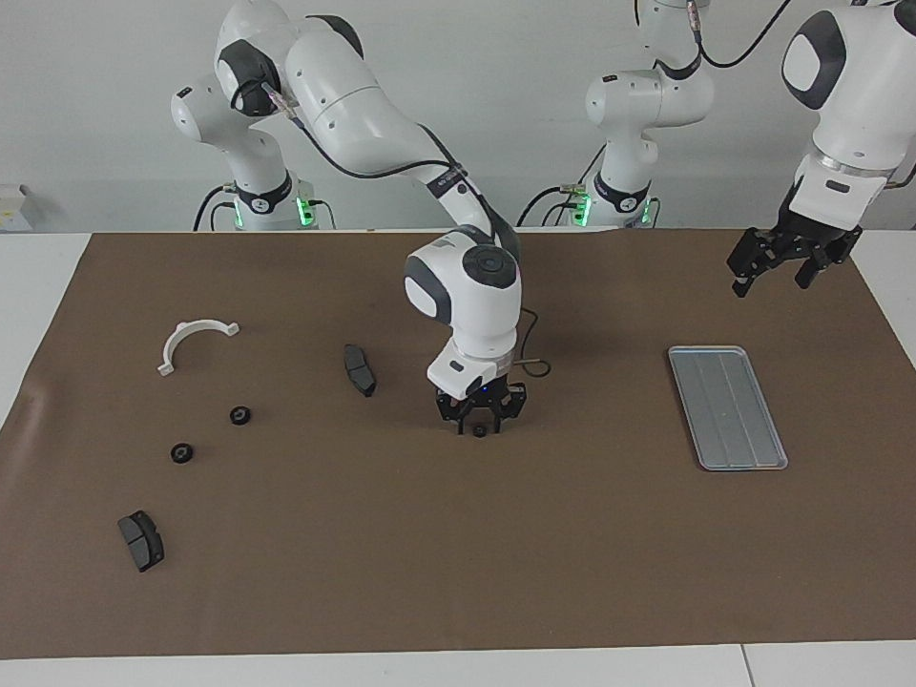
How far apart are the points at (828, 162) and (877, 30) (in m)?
0.121
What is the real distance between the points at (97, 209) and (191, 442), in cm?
137.7
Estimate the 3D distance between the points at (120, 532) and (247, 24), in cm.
76.9
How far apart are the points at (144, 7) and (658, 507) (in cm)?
161.3
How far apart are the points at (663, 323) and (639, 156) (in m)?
0.367
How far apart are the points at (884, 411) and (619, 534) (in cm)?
54.6
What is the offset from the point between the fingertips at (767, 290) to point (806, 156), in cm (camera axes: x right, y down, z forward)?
-4.2, -12.8, -15.4
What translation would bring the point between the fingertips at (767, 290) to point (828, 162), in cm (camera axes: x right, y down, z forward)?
-3.2, -11.5, -17.4
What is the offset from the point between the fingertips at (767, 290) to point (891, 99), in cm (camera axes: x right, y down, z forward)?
-1.9, -15.2, -24.2
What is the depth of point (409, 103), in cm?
169.2
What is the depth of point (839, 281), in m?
1.183
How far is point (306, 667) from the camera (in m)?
0.770
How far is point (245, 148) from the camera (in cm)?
115.7
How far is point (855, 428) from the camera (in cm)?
99.4
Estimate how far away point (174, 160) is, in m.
1.805
